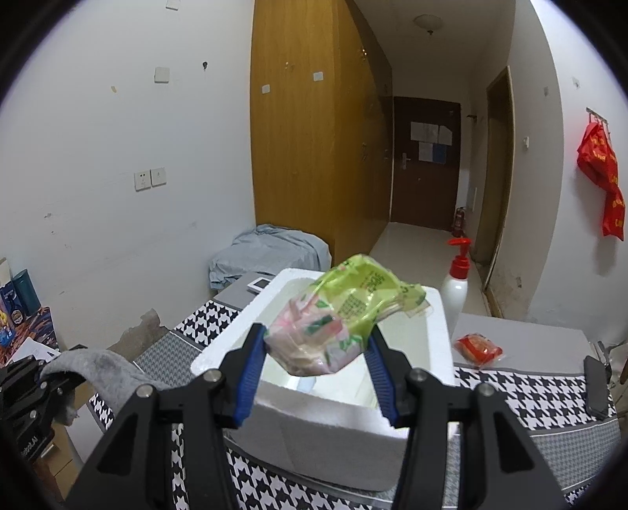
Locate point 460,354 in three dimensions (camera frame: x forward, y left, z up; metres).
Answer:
(0.337, -0.250, -0.150)

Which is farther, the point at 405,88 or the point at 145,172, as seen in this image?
the point at 405,88

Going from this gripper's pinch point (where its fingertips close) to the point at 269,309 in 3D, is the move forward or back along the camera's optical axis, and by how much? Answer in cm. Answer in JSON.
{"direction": "forward", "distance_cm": 9.4}

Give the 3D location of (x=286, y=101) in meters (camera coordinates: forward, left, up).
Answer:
(1.192, 0.167, 1.002)

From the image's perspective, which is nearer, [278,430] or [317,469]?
[278,430]

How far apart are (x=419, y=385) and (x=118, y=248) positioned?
1141 mm

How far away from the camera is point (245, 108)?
126.2 centimetres

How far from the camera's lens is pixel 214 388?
2.75 inches

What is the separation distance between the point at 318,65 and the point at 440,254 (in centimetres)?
237.5

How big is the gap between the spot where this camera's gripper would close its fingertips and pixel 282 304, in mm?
121

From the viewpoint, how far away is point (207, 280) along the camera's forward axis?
133.0cm

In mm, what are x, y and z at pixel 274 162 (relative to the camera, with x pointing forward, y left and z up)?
(1411, 253, 667)

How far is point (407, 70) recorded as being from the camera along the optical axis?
2.537m

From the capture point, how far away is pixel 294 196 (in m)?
1.458

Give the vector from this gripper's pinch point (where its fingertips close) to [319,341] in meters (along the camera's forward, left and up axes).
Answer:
(-0.031, -0.001, 0.005)

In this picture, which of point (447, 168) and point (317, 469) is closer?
point (317, 469)

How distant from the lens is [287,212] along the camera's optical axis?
5.023 feet

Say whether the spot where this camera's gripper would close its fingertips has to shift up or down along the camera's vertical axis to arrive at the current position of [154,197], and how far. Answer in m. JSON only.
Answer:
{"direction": "up", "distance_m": 0.363}

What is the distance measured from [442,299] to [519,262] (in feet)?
4.926

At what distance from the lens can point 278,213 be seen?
1561 mm

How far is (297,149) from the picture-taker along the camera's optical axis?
1.313m

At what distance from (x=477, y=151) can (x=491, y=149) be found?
59.6 centimetres

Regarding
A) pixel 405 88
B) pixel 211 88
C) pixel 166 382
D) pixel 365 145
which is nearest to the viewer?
pixel 166 382

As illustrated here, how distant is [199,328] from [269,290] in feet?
0.872

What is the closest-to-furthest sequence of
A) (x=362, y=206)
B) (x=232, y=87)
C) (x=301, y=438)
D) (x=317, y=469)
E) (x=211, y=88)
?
(x=301, y=438) < (x=317, y=469) < (x=211, y=88) < (x=232, y=87) < (x=362, y=206)

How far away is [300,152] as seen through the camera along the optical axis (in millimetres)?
1312

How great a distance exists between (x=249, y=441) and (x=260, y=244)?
1.325 metres
